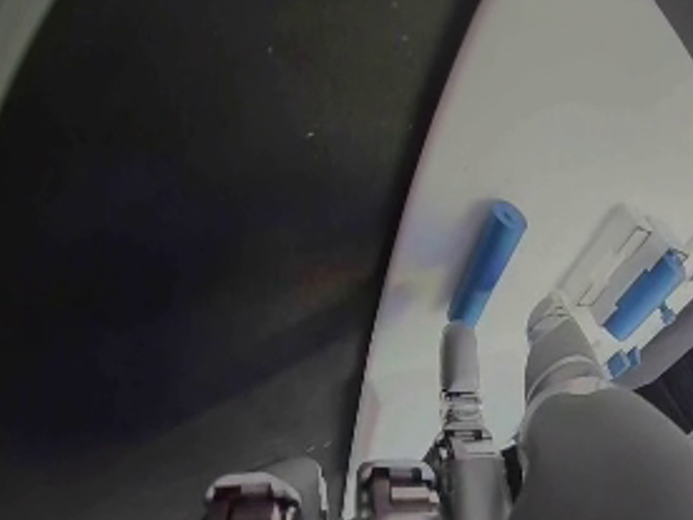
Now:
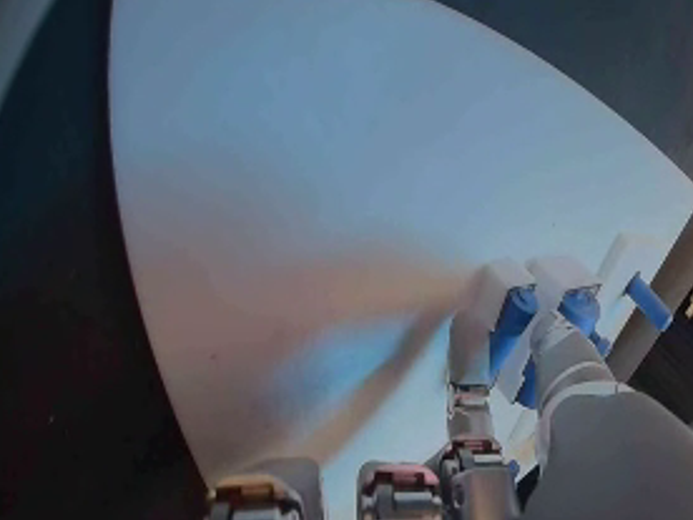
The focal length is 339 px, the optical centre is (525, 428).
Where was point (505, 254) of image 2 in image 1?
[636, 201]
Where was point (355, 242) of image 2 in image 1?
[568, 141]
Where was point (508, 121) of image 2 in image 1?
[672, 108]
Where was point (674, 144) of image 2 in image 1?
out of view
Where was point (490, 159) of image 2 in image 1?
[655, 128]
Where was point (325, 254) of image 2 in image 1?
[550, 138]
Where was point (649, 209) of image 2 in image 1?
out of view
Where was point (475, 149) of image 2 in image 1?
[650, 118]
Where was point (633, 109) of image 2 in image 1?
out of view
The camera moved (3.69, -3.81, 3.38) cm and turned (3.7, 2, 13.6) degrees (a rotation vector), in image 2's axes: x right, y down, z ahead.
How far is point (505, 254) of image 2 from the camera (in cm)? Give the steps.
In image 1: (636, 201)
Lens distortion: too large to triangulate
Depth ≈ 12.8 cm
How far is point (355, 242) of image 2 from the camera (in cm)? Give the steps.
In image 1: (568, 141)
Lens distortion: too large to triangulate
Depth ≈ 7.7 cm
